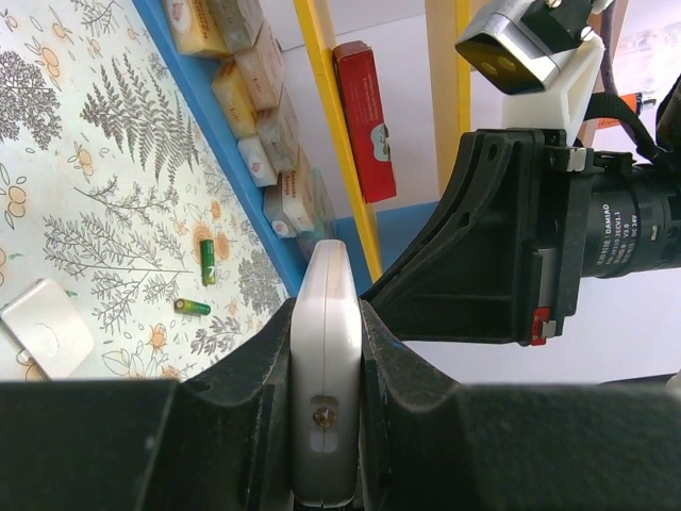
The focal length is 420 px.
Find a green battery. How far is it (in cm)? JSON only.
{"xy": [206, 244], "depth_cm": 39.5}
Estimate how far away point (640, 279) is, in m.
0.737
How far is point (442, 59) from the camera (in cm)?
46.7
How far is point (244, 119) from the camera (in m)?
0.476
